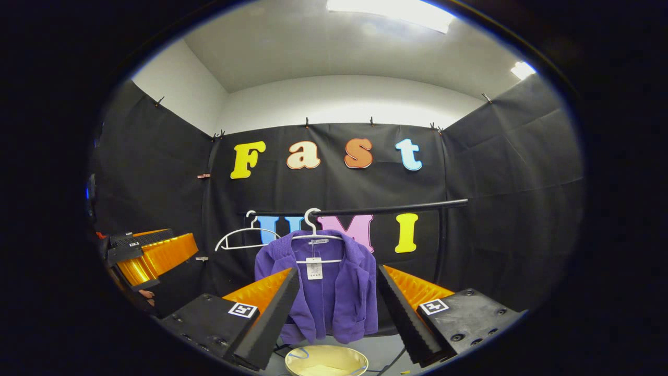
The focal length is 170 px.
Query: Work out how far the surface at (320, 275) is from the camera's viewpoint.
Result: 0.48 meters, roughly.
Query: Work out how far the surface at (326, 93) is from the camera's viewpoint.
Result: 1.71 meters, roughly.
Query: Work out how far the surface at (228, 85) is from the camera's viewpoint.
Result: 1.59 meters, roughly.
Query: Work out how far the surface at (345, 306) is from the camera's viewpoint.
Result: 0.44 meters, roughly.
Query: Work out how far the surface at (344, 96) is from the camera's viewpoint.
Result: 1.70 meters, roughly.
Query: Work out how far the surface at (401, 258) is from the camera's viewpoint.
Result: 0.95 meters, roughly.
Query: I want to know how far the surface at (401, 258) is from the surface at (425, 244).
Result: I get 0.21 meters.
